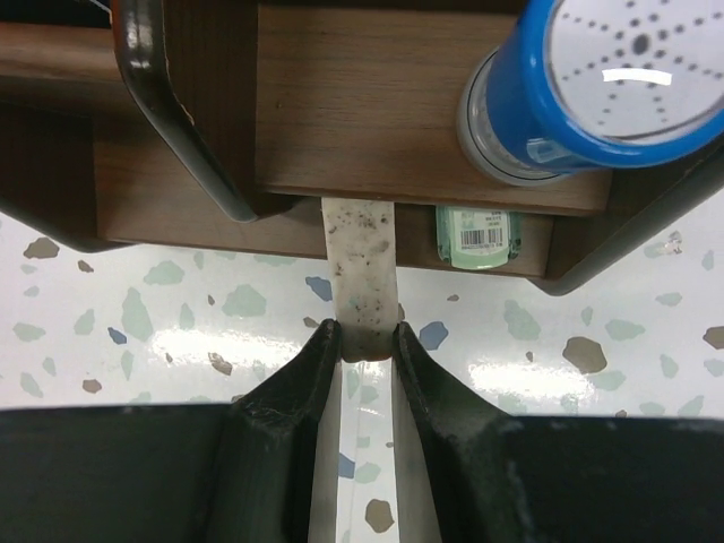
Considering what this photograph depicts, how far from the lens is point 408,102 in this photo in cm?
11.2

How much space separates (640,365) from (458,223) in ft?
0.42

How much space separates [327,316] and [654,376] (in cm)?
15.5

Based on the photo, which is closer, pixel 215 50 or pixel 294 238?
pixel 215 50

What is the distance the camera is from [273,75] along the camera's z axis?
0.371ft

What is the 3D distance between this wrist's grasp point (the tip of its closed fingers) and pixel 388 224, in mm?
40

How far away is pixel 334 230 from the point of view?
12.8 cm

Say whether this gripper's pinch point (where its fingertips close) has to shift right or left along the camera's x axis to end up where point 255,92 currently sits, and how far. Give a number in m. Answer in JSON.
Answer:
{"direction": "left", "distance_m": 0.028}

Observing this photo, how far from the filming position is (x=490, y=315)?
20.7 cm

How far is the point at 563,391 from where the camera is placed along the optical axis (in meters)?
0.21

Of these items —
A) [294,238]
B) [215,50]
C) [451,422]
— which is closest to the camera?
[451,422]

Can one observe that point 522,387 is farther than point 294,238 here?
Yes

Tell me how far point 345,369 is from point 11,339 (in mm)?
176

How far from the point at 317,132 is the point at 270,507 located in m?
0.09

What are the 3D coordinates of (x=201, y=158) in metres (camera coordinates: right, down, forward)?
(-0.036, -0.026, 0.095)

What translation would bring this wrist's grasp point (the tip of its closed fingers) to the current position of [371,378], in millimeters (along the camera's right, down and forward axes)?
(2, 31, 67)

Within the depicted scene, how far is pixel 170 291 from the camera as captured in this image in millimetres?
218

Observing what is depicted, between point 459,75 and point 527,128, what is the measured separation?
5.6 centimetres

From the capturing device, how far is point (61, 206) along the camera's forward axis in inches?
6.00

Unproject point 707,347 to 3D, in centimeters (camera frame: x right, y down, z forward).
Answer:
(15.4, 3.2, 20.1)

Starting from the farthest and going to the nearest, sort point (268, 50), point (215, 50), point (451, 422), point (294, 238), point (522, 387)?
point (522, 387), point (294, 238), point (268, 50), point (215, 50), point (451, 422)

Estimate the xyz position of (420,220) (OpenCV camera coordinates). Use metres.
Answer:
(0.017, -0.021, 0.158)

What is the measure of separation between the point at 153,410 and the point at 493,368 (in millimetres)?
194

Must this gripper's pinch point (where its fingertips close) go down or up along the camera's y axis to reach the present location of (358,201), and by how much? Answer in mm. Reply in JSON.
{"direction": "up", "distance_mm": 39}

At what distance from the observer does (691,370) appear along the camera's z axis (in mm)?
203

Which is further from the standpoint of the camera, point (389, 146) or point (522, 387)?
point (522, 387)

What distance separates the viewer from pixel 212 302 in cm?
21.7
